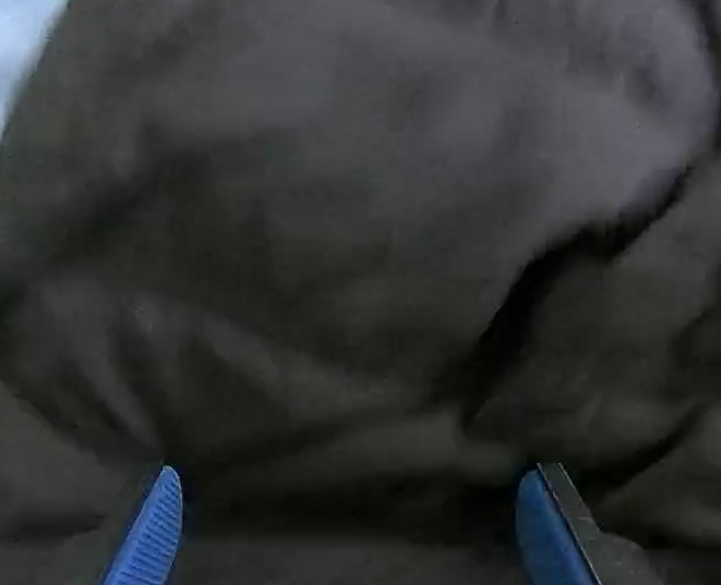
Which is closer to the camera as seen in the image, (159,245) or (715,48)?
(159,245)

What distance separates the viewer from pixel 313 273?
13.0cm

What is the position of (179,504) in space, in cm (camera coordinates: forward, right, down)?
(11.1, -3.2, 3.7)

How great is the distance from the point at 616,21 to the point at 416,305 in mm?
158

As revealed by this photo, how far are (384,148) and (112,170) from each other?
57mm

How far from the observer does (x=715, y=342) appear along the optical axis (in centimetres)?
12.2

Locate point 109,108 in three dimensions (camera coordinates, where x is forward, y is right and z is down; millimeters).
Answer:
(139, -56, -41)

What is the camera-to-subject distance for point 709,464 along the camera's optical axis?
11.5cm

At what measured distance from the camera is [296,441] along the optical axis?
4.96 inches

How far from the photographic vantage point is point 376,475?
0.125 metres

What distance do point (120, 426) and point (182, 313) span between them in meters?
0.026

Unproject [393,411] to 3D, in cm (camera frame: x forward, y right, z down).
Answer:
(12.8, 0.6, 2.3)

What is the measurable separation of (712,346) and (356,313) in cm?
7.3

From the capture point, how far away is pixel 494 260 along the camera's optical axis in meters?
0.129

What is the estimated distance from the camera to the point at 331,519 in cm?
12.9

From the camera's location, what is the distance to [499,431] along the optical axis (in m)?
0.127

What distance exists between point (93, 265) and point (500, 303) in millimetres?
85

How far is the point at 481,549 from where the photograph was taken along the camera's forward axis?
129mm

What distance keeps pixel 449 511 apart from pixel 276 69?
0.330 ft

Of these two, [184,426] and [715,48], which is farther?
[715,48]
